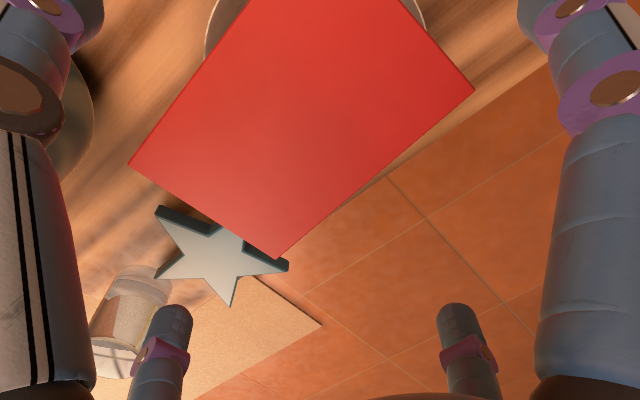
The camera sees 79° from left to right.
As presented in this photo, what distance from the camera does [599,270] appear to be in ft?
0.183

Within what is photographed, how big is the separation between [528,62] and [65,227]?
1.288ft

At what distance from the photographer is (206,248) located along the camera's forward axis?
1.472 feet

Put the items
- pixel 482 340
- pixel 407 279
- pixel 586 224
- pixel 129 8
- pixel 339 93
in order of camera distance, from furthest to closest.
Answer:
pixel 407 279
pixel 129 8
pixel 339 93
pixel 482 340
pixel 586 224

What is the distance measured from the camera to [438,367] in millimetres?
1733

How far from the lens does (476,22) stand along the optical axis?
33.4 centimetres

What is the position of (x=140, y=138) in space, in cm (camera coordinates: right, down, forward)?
(-18.2, -6.2, 39.3)

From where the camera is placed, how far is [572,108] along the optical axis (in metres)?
0.079

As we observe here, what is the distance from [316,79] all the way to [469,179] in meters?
1.012

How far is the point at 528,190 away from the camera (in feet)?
3.920

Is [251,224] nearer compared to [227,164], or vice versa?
[227,164]

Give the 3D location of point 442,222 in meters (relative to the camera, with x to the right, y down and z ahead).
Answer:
(0.398, 0.073, 1.262)

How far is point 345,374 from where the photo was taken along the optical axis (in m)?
1.756

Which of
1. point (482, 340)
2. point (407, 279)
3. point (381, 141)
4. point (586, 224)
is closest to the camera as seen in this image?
point (586, 224)

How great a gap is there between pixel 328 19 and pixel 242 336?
151.9cm

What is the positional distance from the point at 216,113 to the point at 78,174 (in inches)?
9.19

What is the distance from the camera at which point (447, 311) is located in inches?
8.24

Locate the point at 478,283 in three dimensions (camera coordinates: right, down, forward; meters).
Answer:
(0.583, 0.307, 1.428)

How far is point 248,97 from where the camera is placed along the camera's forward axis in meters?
0.271

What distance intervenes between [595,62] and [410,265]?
4.399 ft

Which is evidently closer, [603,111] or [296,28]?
[603,111]

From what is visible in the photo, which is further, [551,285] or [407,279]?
[407,279]

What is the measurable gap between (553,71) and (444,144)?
1.053m
